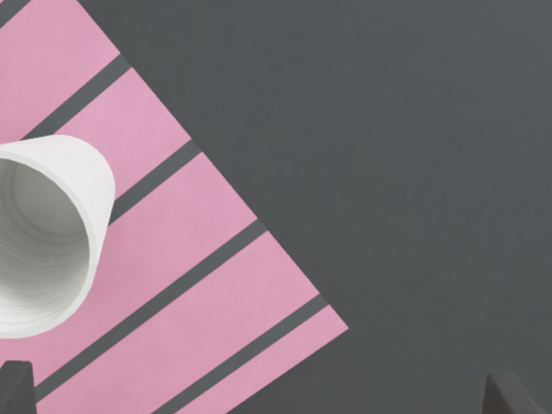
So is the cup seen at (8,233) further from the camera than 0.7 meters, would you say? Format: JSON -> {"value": false}
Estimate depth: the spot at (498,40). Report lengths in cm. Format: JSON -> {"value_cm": 35.5}
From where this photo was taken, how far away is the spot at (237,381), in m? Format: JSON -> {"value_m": 0.405}
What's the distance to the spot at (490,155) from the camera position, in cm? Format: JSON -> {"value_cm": 37.2}
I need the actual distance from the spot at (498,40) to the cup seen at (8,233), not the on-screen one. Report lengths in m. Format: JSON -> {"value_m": 0.270}
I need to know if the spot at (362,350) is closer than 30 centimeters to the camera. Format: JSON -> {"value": false}
